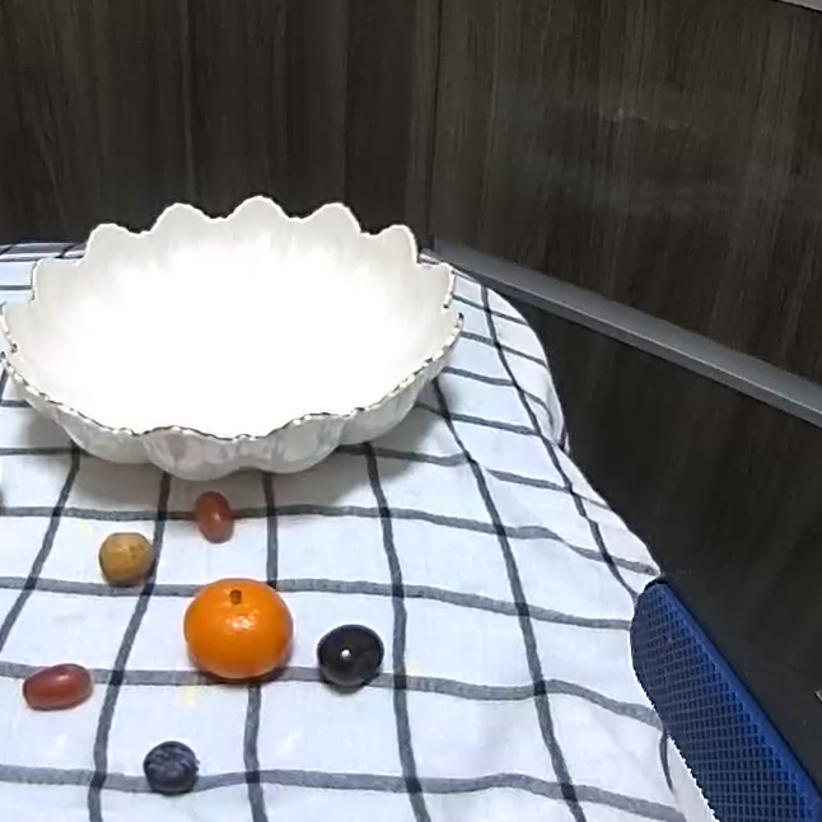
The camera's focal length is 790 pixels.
Measured from the camera, the farther of the white scalloped bowl and the blueberry at (169,766) is the white scalloped bowl.
The breadth of the orange at (239,622) is about 2 inches.
The orange at (239,622) lies at roughly 12 inches from the camera.
